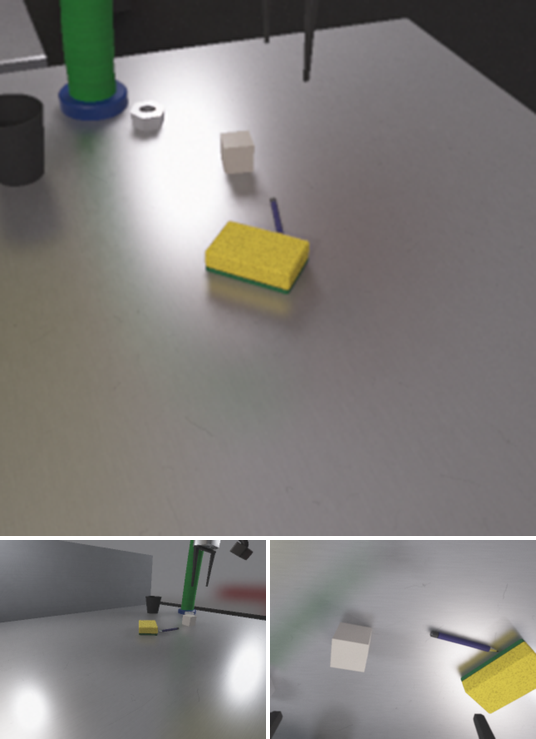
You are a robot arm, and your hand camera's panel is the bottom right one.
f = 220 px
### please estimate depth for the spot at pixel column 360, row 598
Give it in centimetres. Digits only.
22.7

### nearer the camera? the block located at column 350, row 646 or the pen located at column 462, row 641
block

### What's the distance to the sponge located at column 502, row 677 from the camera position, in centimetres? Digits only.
25.3

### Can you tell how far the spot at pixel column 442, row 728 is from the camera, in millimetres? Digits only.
339

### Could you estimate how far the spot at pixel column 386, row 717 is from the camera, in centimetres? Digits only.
32.2

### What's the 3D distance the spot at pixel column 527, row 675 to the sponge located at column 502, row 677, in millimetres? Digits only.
28

